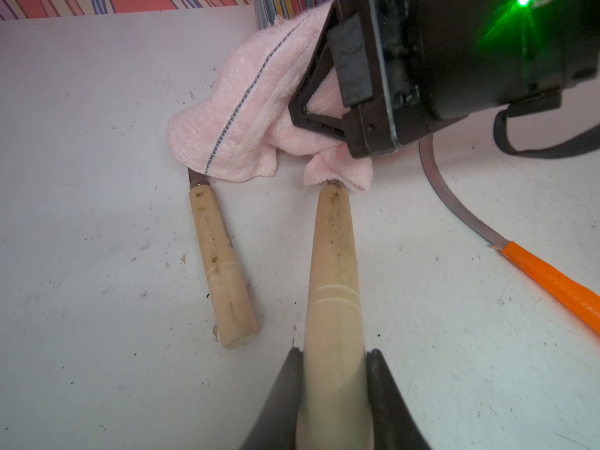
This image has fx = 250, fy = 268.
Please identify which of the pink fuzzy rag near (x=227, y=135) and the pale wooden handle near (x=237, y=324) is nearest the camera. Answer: pale wooden handle
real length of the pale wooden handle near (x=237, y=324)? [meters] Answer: 0.127
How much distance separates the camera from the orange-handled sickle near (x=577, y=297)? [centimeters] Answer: 18.8
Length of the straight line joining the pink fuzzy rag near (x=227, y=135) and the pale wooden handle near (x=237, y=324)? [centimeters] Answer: 13.1
